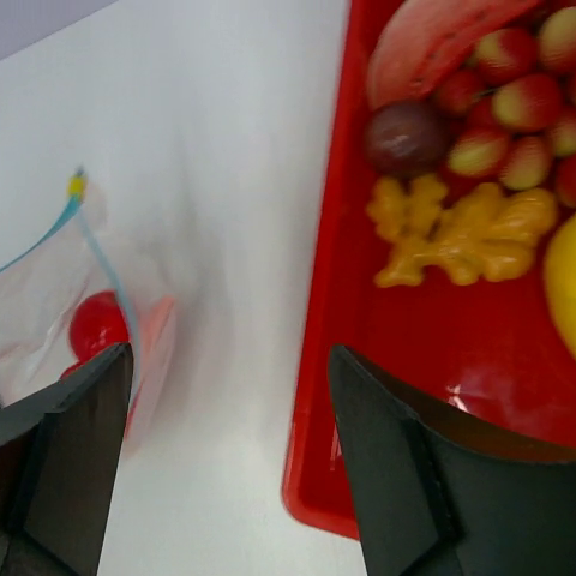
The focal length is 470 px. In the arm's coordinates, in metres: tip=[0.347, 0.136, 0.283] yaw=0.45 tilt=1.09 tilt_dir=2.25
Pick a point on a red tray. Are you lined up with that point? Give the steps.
Red tray: pixel (481, 347)
Where the gripper would land, going straight down: (362, 364)
Gap right in the picture ≈ 0.090 m
Gap up in the picture ≈ 0.011 m
Picture right, in the arm's axes = (cos(yaw), sin(yaw)) = (cos(0.45), sin(0.45)) = (0.900, 0.435)
Picture up, in the arm's axes = (-sin(yaw), cos(yaw)) = (-0.435, 0.900)
Move = gap right * picture right + gap up * picture up = 0.090 * (0.900, 0.435) + 0.011 * (-0.435, 0.900) = (0.076, 0.049) m
New position = tip + move = (0.347, 0.136) + (0.076, 0.049) = (0.423, 0.185) m
Distance to move = sqrt(0.076^2 + 0.049^2) = 0.090 m
Lined up (within 0.02 m)? 0.090 >= 0.02, so no
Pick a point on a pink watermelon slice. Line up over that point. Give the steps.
Pink watermelon slice: pixel (427, 39)
Where the gripper would land, going straight down: (362, 364)
Gap right in the picture ≈ 0.070 m
Gap up in the picture ≈ 0.242 m
Picture right, in the arm's axes = (cos(yaw), sin(yaw)) = (cos(0.45), sin(0.45)) = (0.900, 0.435)
Picture up, in the arm's axes = (-sin(yaw), cos(yaw)) = (-0.435, 0.900)
Move = gap right * picture right + gap up * picture up = 0.070 * (0.900, 0.435) + 0.242 * (-0.435, 0.900) = (-0.042, 0.248) m
New position = tip + move = (0.347, 0.136) + (-0.042, 0.248) = (0.305, 0.384) m
Distance to move = sqrt((-0.042)^2 + 0.248^2) = 0.252 m
Lined up before moving (within 0.02 m)? 0.252 >= 0.02, so no
